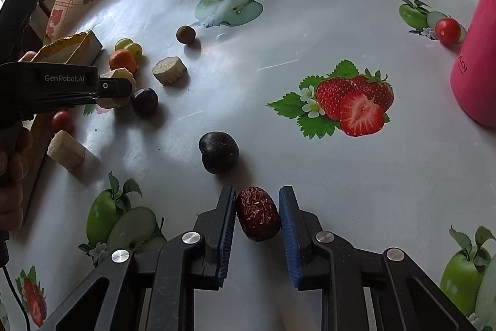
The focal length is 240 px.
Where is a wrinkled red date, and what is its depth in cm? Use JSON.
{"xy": [258, 218], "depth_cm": 11.3}
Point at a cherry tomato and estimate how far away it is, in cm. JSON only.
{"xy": [446, 30], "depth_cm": 16.2}
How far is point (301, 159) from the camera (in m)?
0.149
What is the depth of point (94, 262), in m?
0.130
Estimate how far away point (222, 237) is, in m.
0.081
